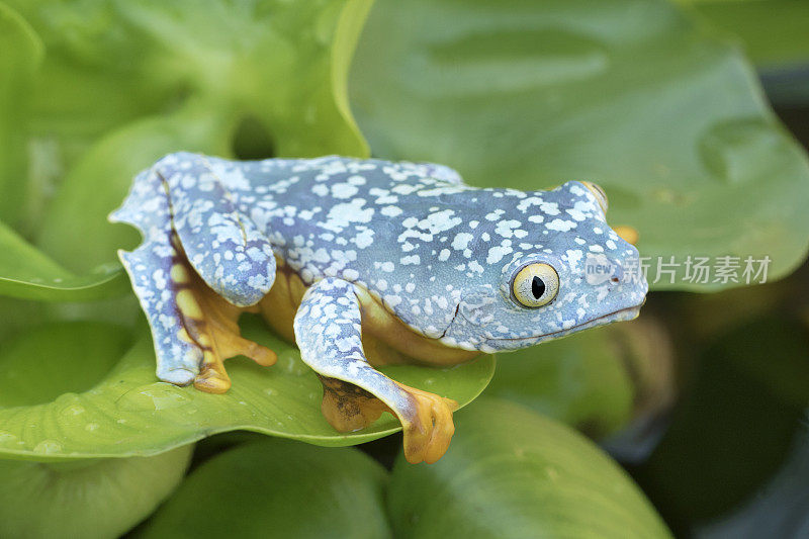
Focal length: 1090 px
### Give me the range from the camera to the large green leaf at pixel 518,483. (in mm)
126

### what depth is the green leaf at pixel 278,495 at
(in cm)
12.6

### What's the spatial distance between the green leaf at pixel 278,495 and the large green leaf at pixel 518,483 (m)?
0.028

